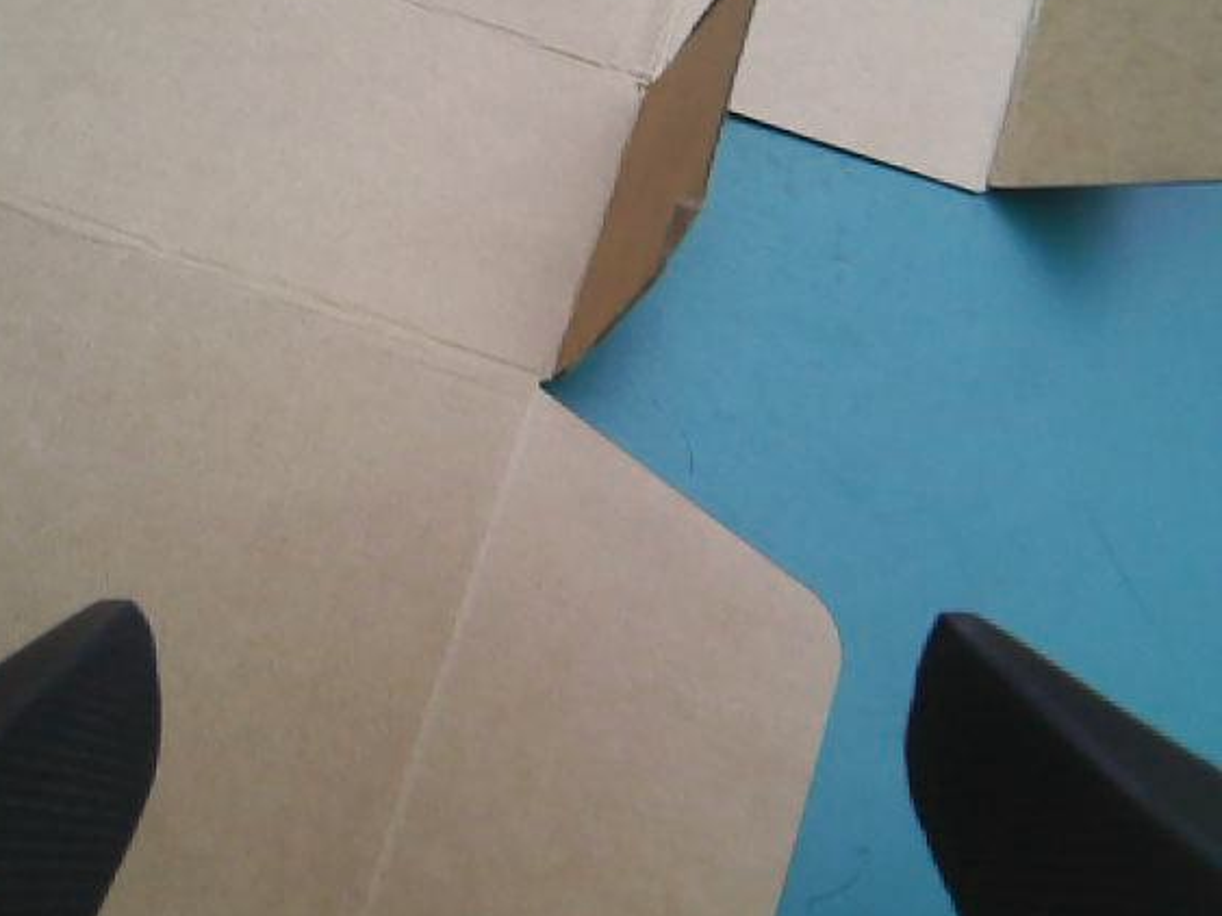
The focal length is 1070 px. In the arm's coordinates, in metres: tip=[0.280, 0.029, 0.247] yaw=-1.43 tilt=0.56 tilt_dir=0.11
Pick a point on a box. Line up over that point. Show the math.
Box: at (226, 235)
Where the gripper would land: (511, 642)
Offset right in the picture ≈ -0.084 m
Offset up in the picture ≈ 0.112 m
Picture right, in the arm's axes = (cos(yaw), sin(yaw)) = (cos(-1.43), sin(-1.43)) = (0.140, -0.990)
Picture up, in the arm's axes = (-sin(yaw), cos(yaw)) = (0.990, 0.140)
Move = offset right × picture right + offset up × picture up = -0.084 × (0.140, -0.990) + 0.112 × (0.990, 0.140) = (0.099, 0.099) m
Target = tip + move = (0.280, 0.029) + (0.099, 0.099) = (0.379, 0.128) m
Length of the move = √(0.099² + 0.099²) = 0.140 m
Already lined up (within 0.02 m)? 0.140 ≥ 0.02, so no
